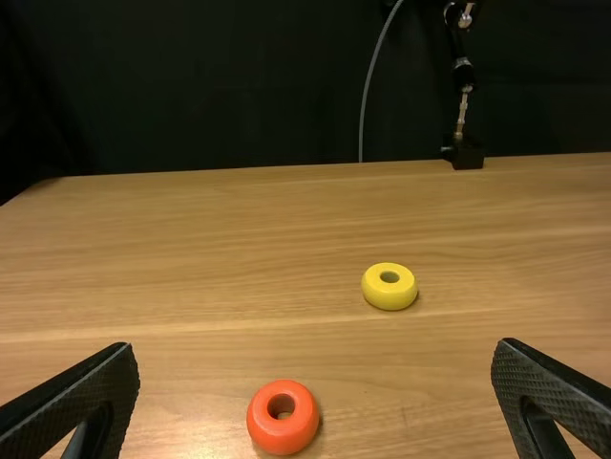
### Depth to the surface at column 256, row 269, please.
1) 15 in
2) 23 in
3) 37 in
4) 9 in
1

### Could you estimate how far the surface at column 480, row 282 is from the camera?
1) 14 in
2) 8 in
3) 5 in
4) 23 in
1

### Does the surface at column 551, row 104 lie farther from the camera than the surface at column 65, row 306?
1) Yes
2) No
1

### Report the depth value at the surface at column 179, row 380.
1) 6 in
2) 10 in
2

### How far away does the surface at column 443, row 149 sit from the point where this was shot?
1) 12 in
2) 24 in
2

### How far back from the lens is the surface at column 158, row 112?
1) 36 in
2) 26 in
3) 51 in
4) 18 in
2

